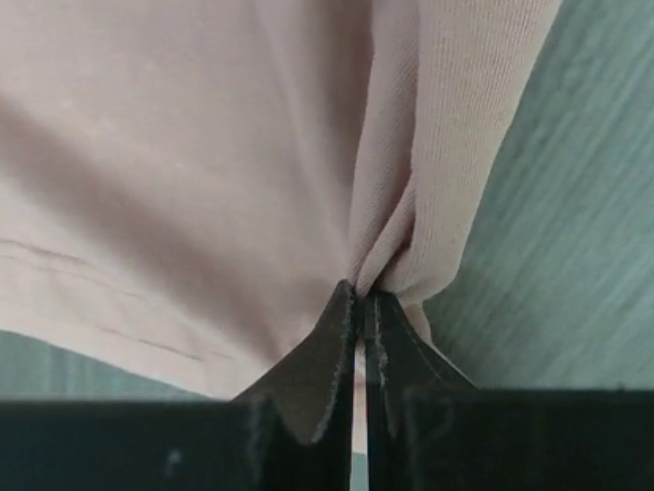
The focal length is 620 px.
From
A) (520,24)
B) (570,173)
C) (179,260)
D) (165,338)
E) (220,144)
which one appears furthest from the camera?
(165,338)

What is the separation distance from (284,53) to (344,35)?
0.048 feet

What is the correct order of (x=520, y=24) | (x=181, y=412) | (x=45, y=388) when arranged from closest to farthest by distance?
(x=181, y=412), (x=520, y=24), (x=45, y=388)

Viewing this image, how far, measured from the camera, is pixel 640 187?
132mm

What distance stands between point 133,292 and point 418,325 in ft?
0.300

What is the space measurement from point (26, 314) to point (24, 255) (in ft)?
0.092

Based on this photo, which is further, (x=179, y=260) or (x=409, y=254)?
(x=179, y=260)

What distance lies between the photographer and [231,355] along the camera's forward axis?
0.203 metres

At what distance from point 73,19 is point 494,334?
0.133 m

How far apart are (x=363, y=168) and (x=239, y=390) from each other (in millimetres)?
105

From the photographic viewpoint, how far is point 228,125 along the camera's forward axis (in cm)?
15.5

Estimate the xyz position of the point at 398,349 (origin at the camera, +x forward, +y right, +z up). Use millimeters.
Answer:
(101, 12, -17)

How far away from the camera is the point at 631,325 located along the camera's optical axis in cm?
15.6

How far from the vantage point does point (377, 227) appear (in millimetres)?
142

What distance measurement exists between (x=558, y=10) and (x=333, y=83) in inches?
1.95

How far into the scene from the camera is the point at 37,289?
0.211 m

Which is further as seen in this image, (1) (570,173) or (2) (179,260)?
(2) (179,260)

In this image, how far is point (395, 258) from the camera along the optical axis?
0.141 meters

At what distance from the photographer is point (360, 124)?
0.142 m

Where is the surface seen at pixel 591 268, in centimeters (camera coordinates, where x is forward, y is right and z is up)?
(14.9, 6.5, -0.6)

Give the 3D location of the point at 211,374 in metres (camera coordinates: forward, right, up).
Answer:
(0.213, -0.038, -0.043)

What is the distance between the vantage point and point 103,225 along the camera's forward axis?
18.3 centimetres

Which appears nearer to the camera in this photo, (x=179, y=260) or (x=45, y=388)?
(x=179, y=260)
